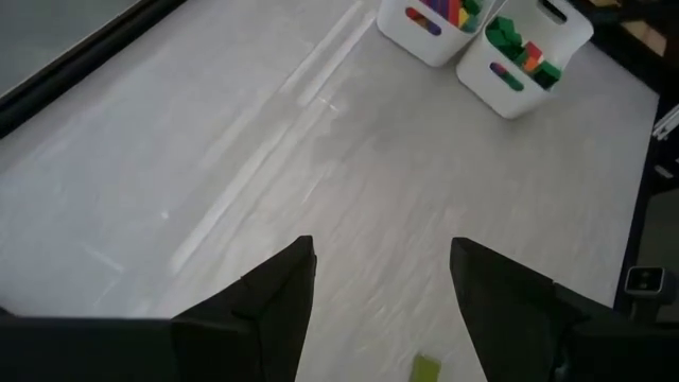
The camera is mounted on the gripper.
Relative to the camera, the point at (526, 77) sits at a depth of 45.3 cm.
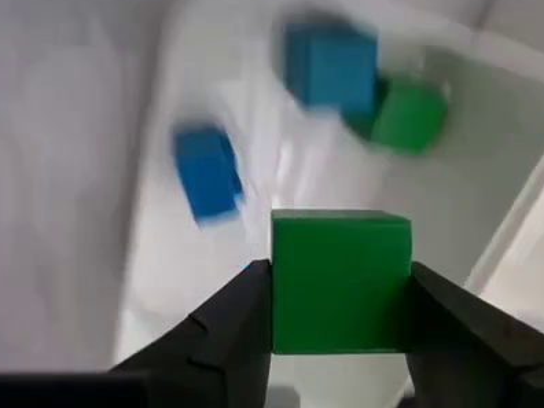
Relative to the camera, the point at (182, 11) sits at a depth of 17.9 cm.
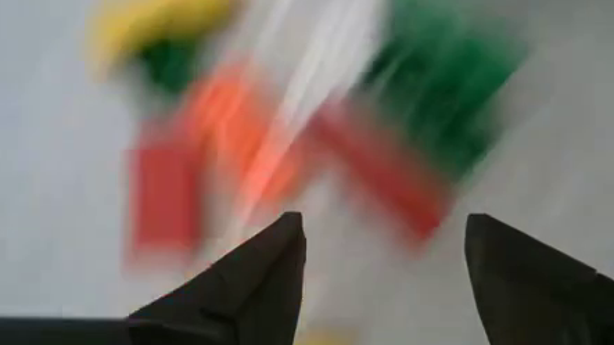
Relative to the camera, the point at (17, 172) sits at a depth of 23.2 cm.
